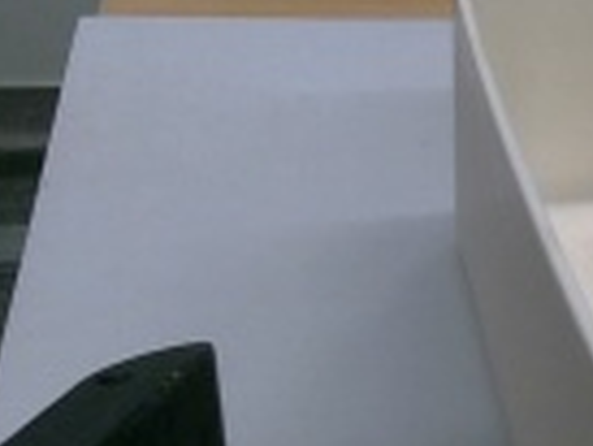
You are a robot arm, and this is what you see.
nearer to lens (point (582, 435) / point (443, 318)):
point (582, 435)
point (590, 387) → point (300, 6) length:
39cm
farther object (point (300, 6) | point (590, 387)):
point (300, 6)
point (244, 210) distance to camera:
32cm
point (335, 127) vs point (93, 435) nearer:
point (93, 435)
point (93, 435)–point (335, 127) distance:
28cm
